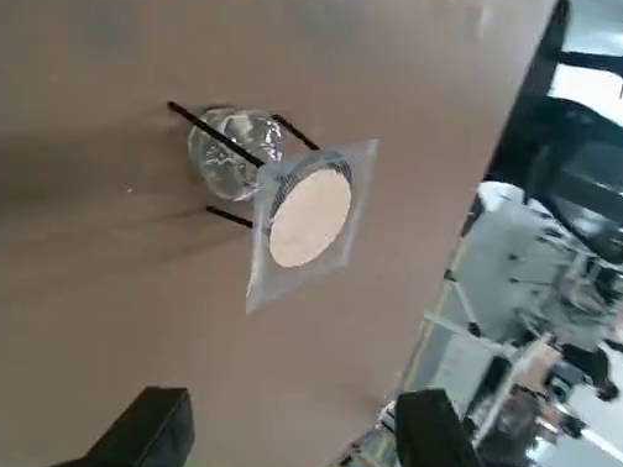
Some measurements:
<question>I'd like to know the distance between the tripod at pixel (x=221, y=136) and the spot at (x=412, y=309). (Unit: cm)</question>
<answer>~69.2cm</answer>
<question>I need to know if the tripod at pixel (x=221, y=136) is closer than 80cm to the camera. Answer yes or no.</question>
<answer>Yes</answer>
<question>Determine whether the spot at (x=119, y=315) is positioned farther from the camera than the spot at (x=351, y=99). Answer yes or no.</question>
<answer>No</answer>
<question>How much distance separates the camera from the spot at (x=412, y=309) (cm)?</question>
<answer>~95.9cm</answer>
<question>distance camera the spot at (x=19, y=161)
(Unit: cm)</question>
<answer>~32.9cm</answer>
